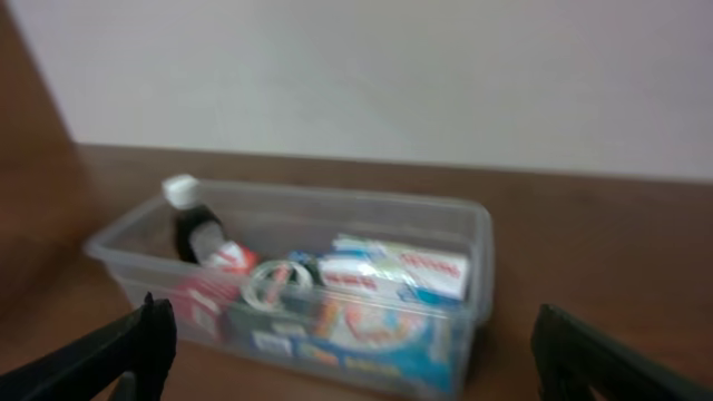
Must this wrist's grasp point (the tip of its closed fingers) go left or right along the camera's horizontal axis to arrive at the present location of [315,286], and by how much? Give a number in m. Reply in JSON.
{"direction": "left", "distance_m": 0.031}

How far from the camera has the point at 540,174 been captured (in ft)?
1.812

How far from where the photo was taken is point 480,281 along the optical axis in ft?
0.753

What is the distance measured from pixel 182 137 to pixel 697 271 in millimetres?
864

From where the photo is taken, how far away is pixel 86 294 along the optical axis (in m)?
0.393

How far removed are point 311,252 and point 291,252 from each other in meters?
0.023

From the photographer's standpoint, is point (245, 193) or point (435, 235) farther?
point (245, 193)

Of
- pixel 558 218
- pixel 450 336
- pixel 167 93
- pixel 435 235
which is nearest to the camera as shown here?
pixel 450 336

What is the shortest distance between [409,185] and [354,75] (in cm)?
20.4

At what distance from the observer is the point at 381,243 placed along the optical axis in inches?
12.78

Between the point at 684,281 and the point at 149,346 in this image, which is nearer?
the point at 149,346

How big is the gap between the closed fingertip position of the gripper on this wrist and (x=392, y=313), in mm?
146

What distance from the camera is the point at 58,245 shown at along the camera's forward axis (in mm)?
489

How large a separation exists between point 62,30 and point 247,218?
0.752 m

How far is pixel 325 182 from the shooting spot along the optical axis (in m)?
0.594

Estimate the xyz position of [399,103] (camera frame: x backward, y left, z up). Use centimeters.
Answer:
(-58.8, -7.5, 15.6)

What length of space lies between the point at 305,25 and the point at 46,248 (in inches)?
19.56

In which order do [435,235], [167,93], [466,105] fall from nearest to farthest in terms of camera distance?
[435,235]
[466,105]
[167,93]

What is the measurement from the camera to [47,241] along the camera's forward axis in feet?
1.652

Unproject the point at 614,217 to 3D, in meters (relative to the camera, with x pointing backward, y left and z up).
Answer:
(-0.436, -0.318, -0.023)

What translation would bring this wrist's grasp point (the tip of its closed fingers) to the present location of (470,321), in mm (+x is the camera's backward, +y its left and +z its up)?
(-110, -67, -35)

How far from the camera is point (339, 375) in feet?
0.912

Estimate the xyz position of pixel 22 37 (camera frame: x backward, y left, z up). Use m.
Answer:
(-0.833, 0.766, 0.375)

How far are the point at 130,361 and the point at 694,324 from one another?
40.1 centimetres

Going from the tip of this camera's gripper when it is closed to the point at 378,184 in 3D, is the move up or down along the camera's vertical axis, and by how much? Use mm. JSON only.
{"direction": "up", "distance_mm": 58}

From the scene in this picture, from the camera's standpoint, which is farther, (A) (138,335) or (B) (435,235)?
(B) (435,235)

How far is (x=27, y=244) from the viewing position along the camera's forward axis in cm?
49.9
